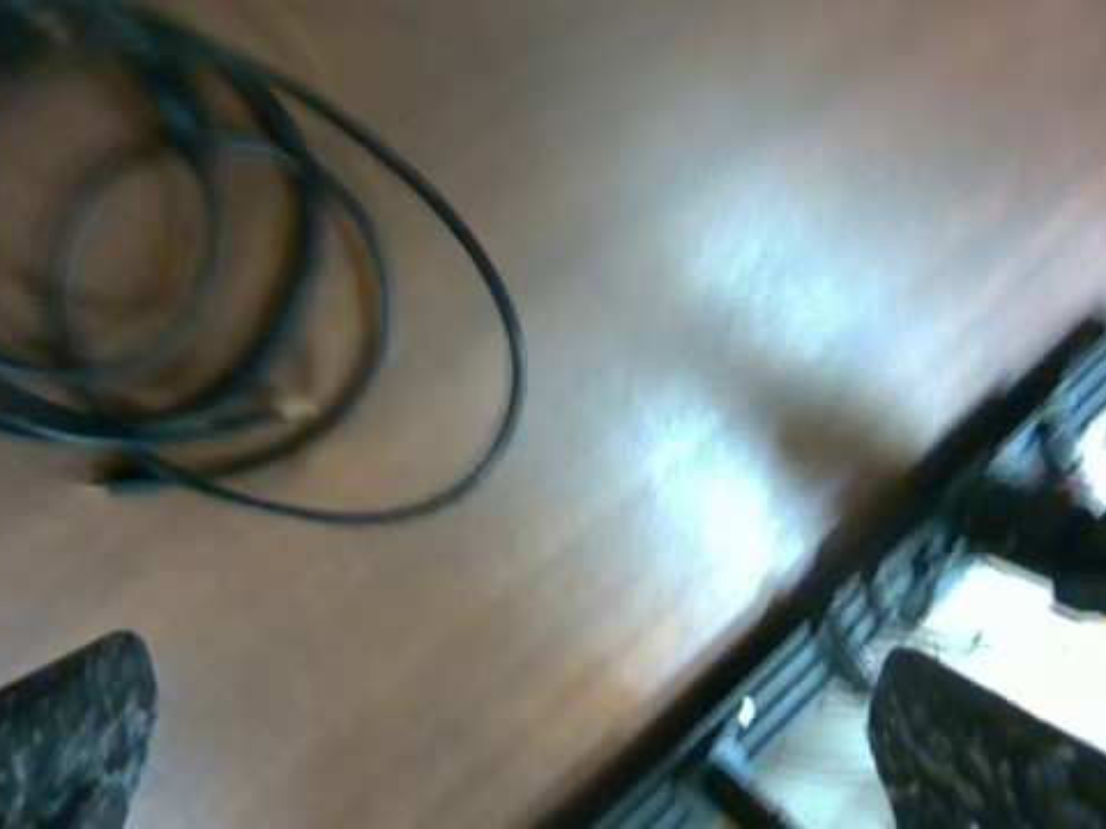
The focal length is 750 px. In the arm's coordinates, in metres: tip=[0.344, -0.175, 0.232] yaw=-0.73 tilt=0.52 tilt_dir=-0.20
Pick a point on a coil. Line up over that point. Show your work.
Coil: pixel (137, 300)
Spot straight below the gripper: (268, 387)
Offset right in the picture ≈ -0.046 m
Offset up in the picture ≈ 0.037 m
Picture right, in the arm's axes = (cos(yaw), sin(yaw)) = (cos(-0.73), sin(-0.73)) = (0.745, -0.667)
Picture up, in the arm's axes = (-sin(yaw), cos(yaw)) = (0.667, 0.745)
Move = offset right × picture right + offset up × picture up = -0.046 × (0.745, -0.667) + 0.037 × (0.667, 0.745) = (-0.010, 0.058) m
Target = tip + move = (0.344, -0.175) + (-0.010, 0.058) = (0.334, -0.117) m
Length of the move = √((-0.010)² + 0.058²) = 0.059 m
Lined up to begin with (within 0.02 m)? 0.059 ≥ 0.02, so no
